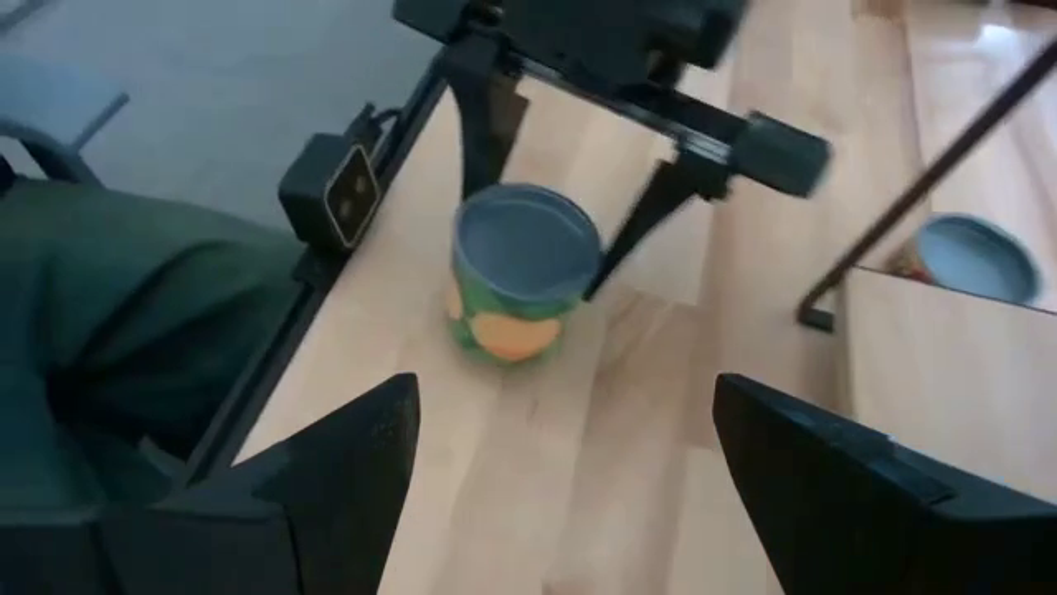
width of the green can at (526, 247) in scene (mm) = 56
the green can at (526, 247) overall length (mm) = 82
